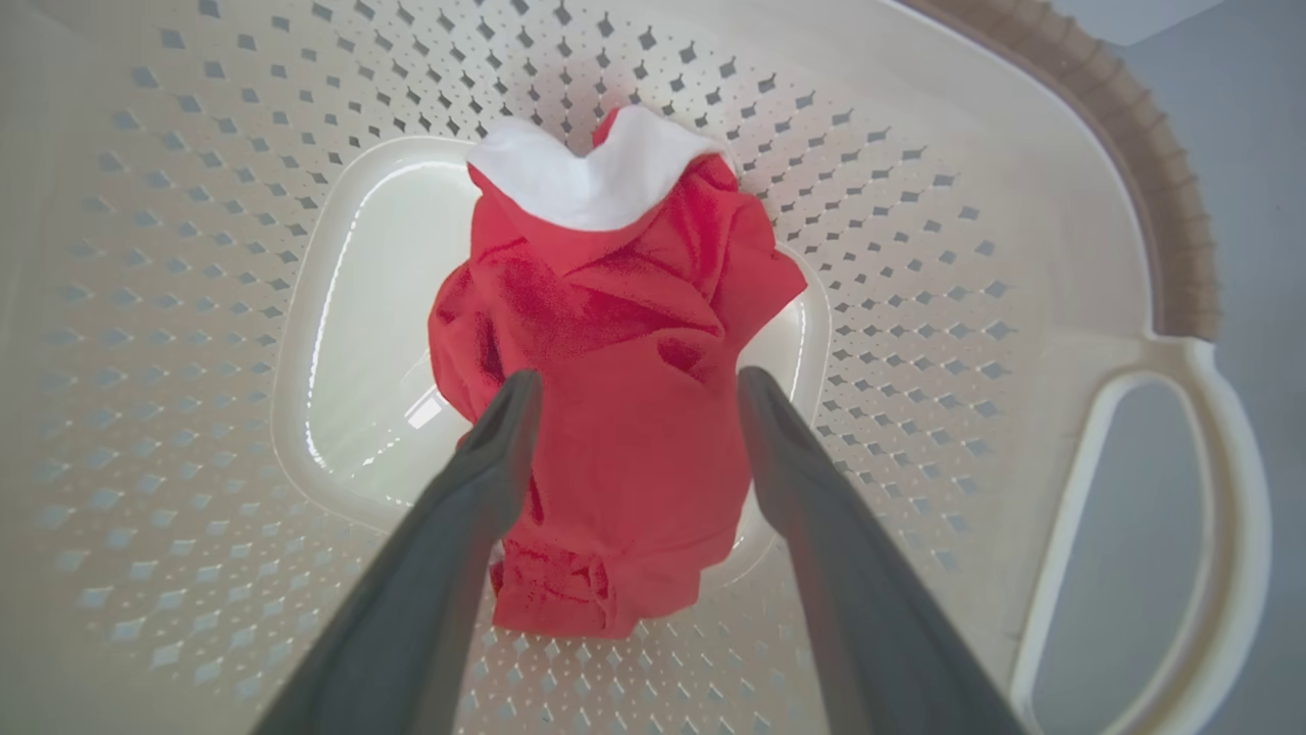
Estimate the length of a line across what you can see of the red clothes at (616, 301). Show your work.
Physical size: about 20.7 cm
Opposite edges: (538, 634), (661, 116)
Size in pixels = sqrt((661 - 538)^2 + (634 - 116)^2) = 532 px
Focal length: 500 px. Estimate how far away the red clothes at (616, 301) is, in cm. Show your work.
Depth = focal length * physical size / size in pixels = 500 * 20.7 / 532 = 19.5 cm
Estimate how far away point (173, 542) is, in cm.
16.3
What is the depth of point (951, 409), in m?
0.18
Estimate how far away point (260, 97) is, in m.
0.17
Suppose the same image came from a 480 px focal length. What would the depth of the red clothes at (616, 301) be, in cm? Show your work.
Depth = focal length * physical size / size in pixels = 480 * 20.7 / 532 = 18.7 cm
